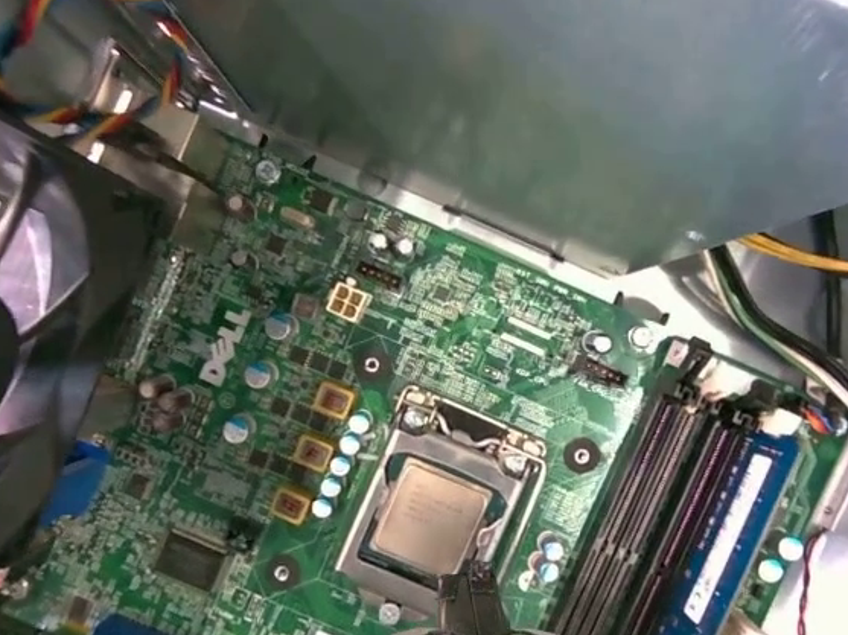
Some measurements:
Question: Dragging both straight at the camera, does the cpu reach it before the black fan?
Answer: No.

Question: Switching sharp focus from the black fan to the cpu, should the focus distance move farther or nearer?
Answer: Farther.

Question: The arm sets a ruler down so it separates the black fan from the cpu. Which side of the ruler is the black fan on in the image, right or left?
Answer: Left.

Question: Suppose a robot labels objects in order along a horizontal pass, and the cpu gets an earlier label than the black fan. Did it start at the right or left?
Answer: Right.

